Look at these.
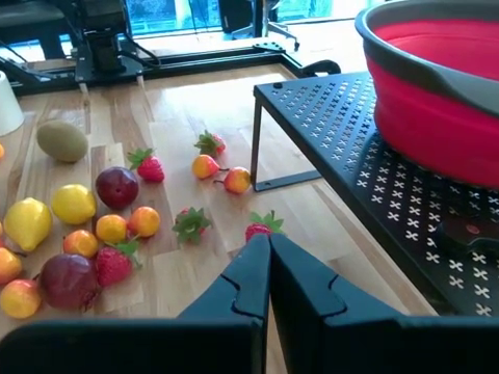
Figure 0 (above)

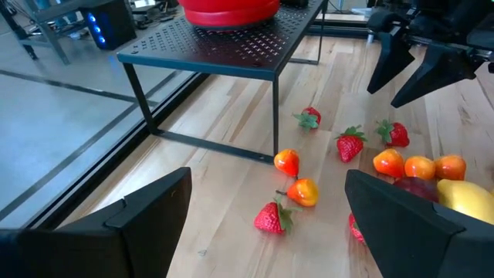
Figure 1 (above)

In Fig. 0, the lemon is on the left.
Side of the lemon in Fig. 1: right.
